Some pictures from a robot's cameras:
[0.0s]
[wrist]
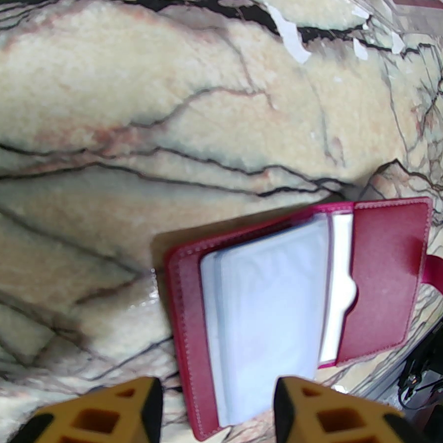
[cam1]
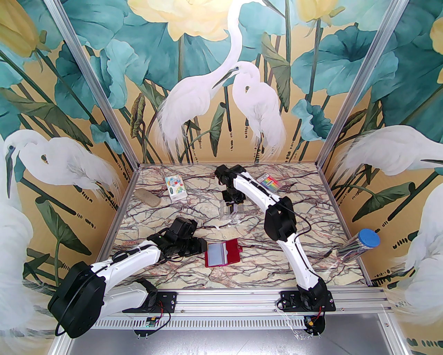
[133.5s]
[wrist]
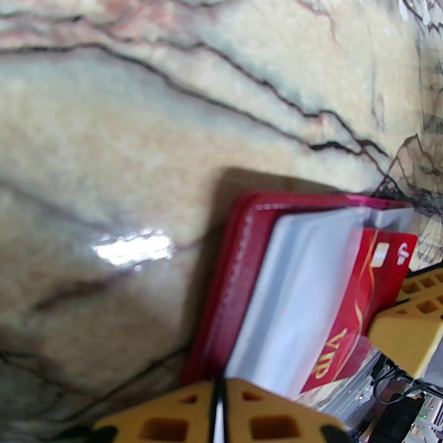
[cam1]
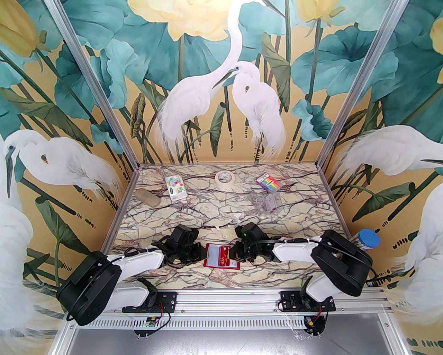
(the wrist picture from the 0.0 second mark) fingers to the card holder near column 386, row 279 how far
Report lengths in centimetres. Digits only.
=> 13.1
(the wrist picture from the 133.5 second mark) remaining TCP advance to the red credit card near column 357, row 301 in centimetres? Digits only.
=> 3.6
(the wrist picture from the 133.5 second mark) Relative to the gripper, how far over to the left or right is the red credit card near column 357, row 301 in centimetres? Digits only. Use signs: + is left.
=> -6.5
